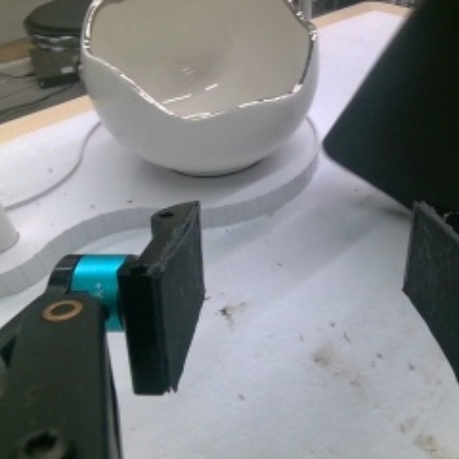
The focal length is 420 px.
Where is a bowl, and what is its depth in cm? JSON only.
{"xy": [199, 67], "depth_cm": 30.0}
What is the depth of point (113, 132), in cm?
23.9
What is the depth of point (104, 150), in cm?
29.1
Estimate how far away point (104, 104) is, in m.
0.223
